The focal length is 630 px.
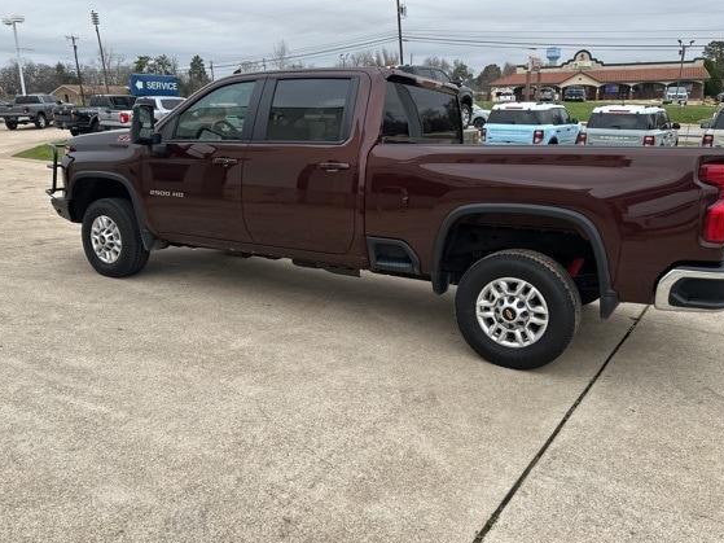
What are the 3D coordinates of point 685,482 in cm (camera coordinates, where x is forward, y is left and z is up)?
(285, -147, -96)

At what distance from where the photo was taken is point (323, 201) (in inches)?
179

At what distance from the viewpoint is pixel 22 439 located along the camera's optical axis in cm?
313

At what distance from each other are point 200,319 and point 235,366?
1.02m

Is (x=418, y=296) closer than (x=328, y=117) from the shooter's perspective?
No

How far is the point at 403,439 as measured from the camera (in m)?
3.18

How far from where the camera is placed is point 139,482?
2.81 meters

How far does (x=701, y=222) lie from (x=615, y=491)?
1.53 metres

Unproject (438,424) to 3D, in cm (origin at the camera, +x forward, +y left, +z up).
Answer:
(334, -41, -81)

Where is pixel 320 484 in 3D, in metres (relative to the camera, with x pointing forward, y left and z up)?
(2.82, 0.18, -0.95)

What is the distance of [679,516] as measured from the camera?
103 inches

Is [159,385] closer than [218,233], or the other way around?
[159,385]

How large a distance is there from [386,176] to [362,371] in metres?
1.31

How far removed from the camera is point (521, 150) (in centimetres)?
374

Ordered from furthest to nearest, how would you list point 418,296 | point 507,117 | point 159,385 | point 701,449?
1. point 507,117
2. point 418,296
3. point 159,385
4. point 701,449

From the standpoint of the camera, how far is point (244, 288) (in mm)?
5781

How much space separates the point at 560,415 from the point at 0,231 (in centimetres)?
767

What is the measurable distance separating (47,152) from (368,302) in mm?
17447

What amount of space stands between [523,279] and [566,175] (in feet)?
2.19

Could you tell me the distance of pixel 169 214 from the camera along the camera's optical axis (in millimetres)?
5450

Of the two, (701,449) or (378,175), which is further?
(378,175)

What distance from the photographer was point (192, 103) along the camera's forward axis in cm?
523

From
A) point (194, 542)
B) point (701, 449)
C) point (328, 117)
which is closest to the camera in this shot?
point (194, 542)
